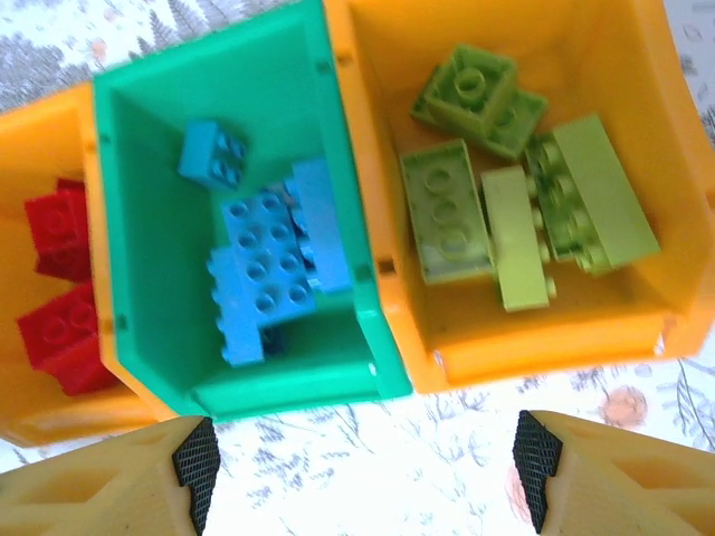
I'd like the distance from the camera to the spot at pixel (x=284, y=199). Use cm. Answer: 22.0
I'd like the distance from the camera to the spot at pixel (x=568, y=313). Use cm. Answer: 18.9
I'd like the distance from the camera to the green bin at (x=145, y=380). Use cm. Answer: 20.1
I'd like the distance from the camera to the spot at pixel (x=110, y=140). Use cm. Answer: 20.5
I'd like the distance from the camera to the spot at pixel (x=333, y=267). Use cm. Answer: 19.8
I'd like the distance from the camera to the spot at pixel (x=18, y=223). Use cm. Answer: 27.3
